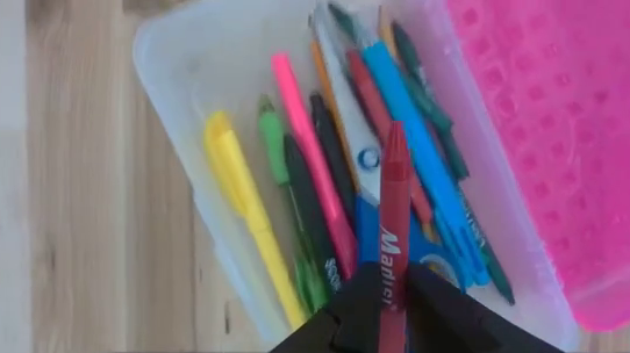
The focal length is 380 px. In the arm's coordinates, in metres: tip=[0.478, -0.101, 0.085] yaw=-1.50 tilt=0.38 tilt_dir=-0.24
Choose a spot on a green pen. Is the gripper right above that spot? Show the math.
Green pen: pixel (309, 282)
Spot straight below the gripper: (359, 250)
Gap right in the picture: about -0.023 m
Gap up in the picture: about -0.016 m
Picture right, in the arm's axes = (cos(yaw), sin(yaw)) = (cos(-1.50), sin(-1.50)) = (0.071, -0.997)
Picture up, in the arm's axes = (-sin(yaw), cos(yaw)) = (0.997, 0.071)
Move = gap right * picture right + gap up * picture up = -0.023 * (0.071, -0.997) + (-0.016) * (0.997, 0.071) = (-0.018, 0.022) m
New position = tip + move = (0.478, -0.101) + (-0.018, 0.022) = (0.460, -0.079) m
Distance to move = sqrt((-0.018)^2 + 0.022^2) = 0.028 m
Lined up (within 0.02 m)? 0.028 >= 0.02, so no
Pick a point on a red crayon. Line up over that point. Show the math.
Red crayon: pixel (396, 168)
Spot straight below the gripper: (359, 250)
Gap right in the picture: about -0.002 m
Gap up in the picture: about 0.029 m
Picture right, in the arm's axes = (cos(yaw), sin(yaw)) = (cos(-1.50), sin(-1.50)) = (0.071, -0.997)
Picture up, in the arm's axes = (-sin(yaw), cos(yaw)) = (0.997, 0.071)
Move = gap right * picture right + gap up * picture up = -0.002 * (0.071, -0.997) + 0.029 * (0.997, 0.071) = (0.029, 0.004) m
New position = tip + move = (0.478, -0.101) + (0.029, 0.004) = (0.507, -0.097) m
Distance to move = sqrt(0.029^2 + 0.004^2) = 0.029 m
Lined up before the move (within 0.02 m)? 0.029 >= 0.02, so no
